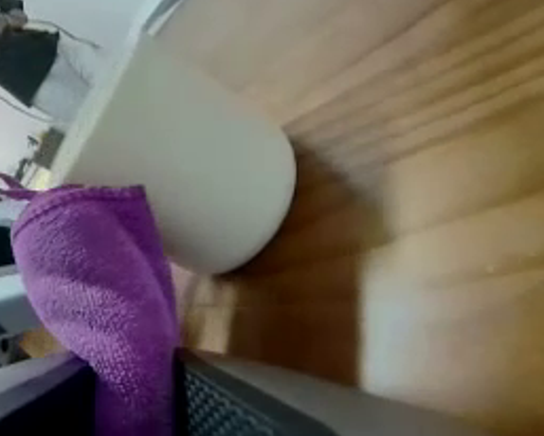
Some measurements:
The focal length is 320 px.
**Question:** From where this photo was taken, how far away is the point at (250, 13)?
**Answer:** 26.0 cm.

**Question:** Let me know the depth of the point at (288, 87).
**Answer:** 18.2 cm.

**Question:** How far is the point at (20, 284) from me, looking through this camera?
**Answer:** 12.2 cm.

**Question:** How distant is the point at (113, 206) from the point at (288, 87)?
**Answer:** 12.9 cm.

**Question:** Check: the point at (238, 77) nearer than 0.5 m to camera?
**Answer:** Yes.

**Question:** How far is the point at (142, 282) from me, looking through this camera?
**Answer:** 9.3 cm.

